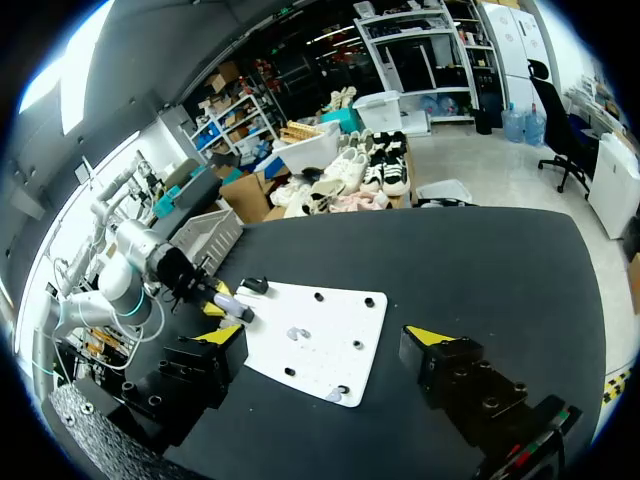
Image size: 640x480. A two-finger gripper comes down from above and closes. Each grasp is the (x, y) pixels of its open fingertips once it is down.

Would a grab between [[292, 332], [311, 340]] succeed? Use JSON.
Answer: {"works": true}

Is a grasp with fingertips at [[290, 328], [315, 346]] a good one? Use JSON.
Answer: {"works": true}

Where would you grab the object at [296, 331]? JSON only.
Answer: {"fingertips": [[292, 353], [310, 319]]}

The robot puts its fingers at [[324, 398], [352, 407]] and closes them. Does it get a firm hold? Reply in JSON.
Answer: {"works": false, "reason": "misses"}

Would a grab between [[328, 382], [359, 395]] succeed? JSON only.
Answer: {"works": true}

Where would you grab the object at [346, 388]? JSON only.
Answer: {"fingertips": [[329, 384], [358, 392]]}

